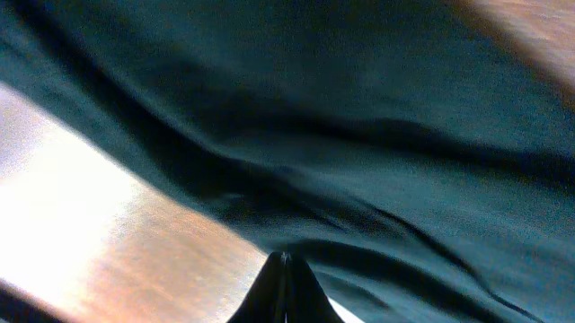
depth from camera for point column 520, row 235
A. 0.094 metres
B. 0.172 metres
A.
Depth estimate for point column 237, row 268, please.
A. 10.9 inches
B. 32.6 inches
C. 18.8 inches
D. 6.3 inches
D.
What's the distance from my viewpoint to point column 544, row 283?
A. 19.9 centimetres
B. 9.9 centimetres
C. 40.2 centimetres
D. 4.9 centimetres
B.
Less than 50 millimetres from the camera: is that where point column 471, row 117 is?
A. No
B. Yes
A.
